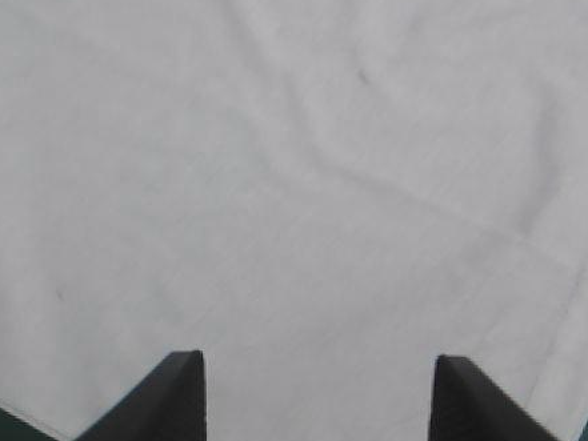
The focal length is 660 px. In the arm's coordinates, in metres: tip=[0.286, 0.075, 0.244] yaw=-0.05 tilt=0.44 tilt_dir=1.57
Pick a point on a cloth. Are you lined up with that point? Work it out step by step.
Cloth: pixel (326, 164)
Where the gripper would land: (319, 332)
Offset right in the picture ≈ 0.001 m
Offset up in the picture ≈ 0.073 m
Picture right, in the arm's axes = (cos(yaw), sin(yaw)) = (cos(-0.05), sin(-0.05)) = (0.999, -0.050)
Picture up, in the arm's axes = (-sin(yaw), cos(yaw)) = (0.050, 0.999)
Move = offset right × picture right + offset up × picture up = 0.001 × (0.999, -0.050) + 0.073 × (0.050, 0.999) = (0.005, 0.073) m
Goal = tip + move = (0.286, 0.075) + (0.005, 0.073) = (0.291, 0.148) m
Distance to move = √(0.005² + 0.073²) = 0.073 m
Lined up (within 0.02 m)? 0.073 ≥ 0.02, so no
